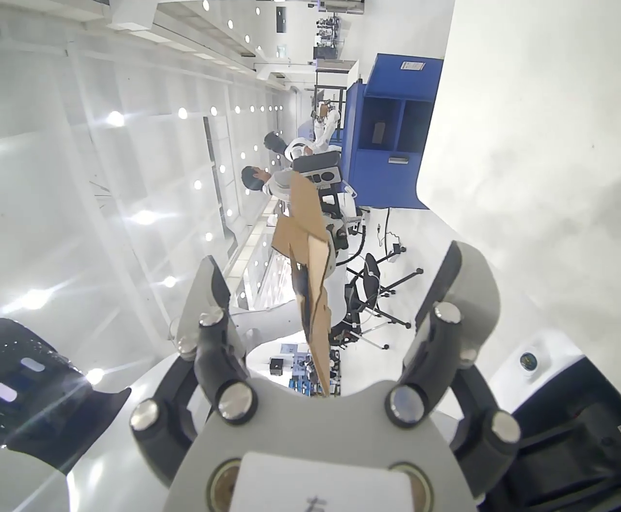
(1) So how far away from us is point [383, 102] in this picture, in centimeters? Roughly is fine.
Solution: The depth is 123 cm.
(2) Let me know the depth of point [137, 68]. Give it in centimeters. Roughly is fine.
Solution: About 330 cm from the camera.
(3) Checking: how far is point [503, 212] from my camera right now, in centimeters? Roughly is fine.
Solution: Maybe 36 cm.
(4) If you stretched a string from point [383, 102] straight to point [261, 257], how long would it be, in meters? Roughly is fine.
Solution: My estimate is 5.31 m.
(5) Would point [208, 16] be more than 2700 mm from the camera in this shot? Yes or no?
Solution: Yes.
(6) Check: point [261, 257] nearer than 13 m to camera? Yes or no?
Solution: Yes.
